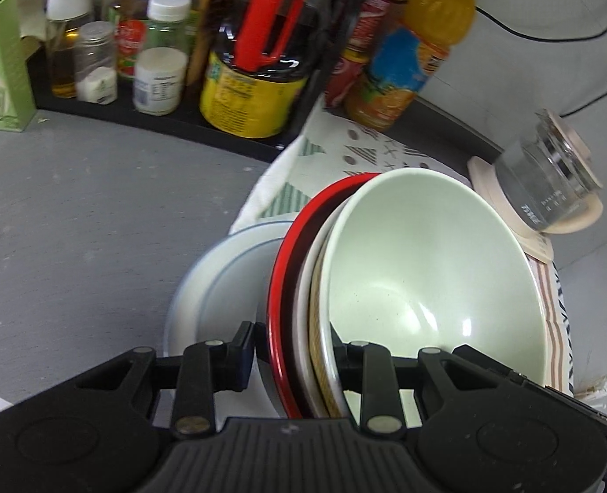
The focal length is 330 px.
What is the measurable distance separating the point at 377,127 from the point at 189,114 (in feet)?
0.840

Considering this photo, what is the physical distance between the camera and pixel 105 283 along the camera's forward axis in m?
0.229

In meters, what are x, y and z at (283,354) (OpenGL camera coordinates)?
(-0.006, -0.036, -0.107)

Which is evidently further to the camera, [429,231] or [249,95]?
[249,95]

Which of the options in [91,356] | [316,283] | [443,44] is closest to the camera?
[316,283]

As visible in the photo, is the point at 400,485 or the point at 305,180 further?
the point at 305,180

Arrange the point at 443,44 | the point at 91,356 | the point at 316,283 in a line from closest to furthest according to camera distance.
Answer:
the point at 316,283
the point at 91,356
the point at 443,44

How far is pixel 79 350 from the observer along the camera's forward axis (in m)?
0.198

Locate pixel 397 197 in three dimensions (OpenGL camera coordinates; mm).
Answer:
(48, 25, -163)

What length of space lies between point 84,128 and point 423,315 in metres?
0.362

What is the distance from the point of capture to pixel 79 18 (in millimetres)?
206

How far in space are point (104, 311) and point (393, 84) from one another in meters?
0.400

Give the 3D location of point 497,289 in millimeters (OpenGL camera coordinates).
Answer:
(116, -25, -170)

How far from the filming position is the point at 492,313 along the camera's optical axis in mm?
172

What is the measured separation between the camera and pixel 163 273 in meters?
0.252

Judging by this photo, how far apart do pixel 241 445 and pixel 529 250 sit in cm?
56.6

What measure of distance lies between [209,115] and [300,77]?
99mm

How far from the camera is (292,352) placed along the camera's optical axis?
105 mm

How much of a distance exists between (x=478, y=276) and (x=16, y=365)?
33.6cm

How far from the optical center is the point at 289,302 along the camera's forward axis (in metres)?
0.115

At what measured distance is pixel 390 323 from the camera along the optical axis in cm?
18.5

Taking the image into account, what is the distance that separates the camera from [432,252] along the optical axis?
0.185 meters

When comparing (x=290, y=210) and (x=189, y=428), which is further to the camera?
(x=290, y=210)
